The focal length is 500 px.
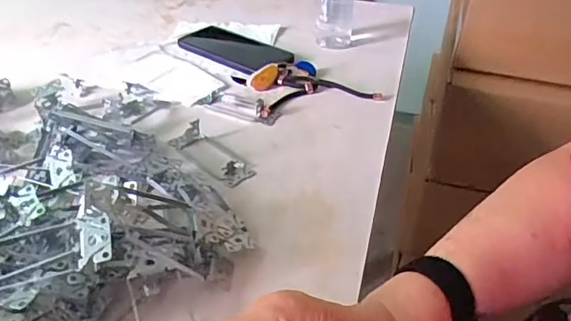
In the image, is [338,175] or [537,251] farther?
[338,175]

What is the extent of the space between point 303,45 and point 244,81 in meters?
0.132

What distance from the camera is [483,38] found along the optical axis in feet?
2.920

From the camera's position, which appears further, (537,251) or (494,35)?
(494,35)

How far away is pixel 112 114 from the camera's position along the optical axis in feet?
1.755

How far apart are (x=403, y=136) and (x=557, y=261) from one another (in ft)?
3.013

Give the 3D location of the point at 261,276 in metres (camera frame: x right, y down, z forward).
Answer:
(-0.019, 0.091, 0.398)

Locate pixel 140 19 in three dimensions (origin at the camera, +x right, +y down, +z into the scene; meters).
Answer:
(-0.229, -0.223, 0.803)

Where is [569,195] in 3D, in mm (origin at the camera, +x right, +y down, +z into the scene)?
(203, 25, 354)

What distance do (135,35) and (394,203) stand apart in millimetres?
857

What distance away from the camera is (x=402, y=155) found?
1.278 metres

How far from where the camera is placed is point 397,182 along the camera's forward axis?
1336mm

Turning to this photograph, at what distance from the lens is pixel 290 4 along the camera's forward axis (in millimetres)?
871

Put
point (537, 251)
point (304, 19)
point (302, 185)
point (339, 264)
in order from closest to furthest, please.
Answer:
point (537, 251), point (339, 264), point (302, 185), point (304, 19)

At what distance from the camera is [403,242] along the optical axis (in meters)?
1.423

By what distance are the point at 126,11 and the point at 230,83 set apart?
0.299m

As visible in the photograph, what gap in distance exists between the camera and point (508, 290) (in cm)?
34.6

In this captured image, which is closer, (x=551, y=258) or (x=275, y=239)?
(x=551, y=258)

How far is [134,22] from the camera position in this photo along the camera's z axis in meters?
0.799

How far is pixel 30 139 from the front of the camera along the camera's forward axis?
531 mm

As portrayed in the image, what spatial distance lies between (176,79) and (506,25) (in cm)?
58.8

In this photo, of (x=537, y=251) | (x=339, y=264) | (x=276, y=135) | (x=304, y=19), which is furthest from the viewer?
(x=304, y=19)

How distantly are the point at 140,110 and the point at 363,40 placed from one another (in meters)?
0.354
